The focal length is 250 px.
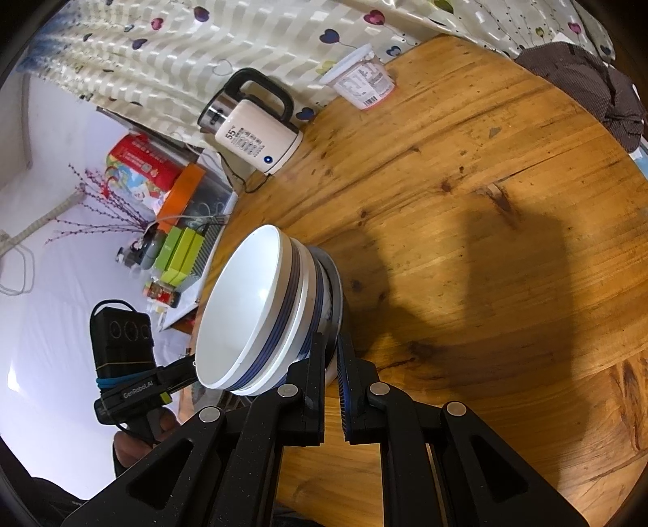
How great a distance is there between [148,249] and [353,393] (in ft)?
2.791

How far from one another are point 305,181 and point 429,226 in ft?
0.887

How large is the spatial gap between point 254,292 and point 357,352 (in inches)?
3.57

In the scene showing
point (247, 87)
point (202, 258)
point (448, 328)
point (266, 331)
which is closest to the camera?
point (266, 331)

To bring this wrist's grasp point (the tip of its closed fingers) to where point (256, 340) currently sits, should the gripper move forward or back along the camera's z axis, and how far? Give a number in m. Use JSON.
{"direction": "back", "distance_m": 0.021}

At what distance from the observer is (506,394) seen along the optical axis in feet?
0.306

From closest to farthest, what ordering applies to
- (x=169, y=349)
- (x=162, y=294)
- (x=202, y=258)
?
(x=202, y=258) → (x=162, y=294) → (x=169, y=349)

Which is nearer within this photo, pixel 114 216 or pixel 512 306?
pixel 512 306

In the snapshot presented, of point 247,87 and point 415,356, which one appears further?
point 247,87

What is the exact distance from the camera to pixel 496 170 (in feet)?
0.478

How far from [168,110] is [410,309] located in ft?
2.732

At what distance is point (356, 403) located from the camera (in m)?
0.072

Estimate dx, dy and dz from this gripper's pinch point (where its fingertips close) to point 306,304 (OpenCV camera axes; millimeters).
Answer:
(-9, -22, -7)

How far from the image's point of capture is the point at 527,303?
104 millimetres

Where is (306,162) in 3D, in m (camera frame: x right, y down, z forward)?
(-0.031, -0.211, 0.431)

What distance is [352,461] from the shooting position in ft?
0.453

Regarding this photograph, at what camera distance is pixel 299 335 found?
11.8 cm

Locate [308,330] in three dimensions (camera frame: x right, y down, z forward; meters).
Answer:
(-0.007, 0.028, 0.122)

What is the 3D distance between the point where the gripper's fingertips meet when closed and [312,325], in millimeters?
14

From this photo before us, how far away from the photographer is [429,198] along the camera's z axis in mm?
188

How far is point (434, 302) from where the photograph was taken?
0.497ft

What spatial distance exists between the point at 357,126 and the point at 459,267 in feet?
1.024

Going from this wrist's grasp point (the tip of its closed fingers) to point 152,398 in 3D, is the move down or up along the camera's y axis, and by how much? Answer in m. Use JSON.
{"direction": "down", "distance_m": 0.060}

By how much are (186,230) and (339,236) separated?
65.2cm

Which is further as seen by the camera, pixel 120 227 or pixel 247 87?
pixel 120 227

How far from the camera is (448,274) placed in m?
0.152

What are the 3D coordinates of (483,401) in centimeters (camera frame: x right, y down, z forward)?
(8.6, 6.8, 10.1)
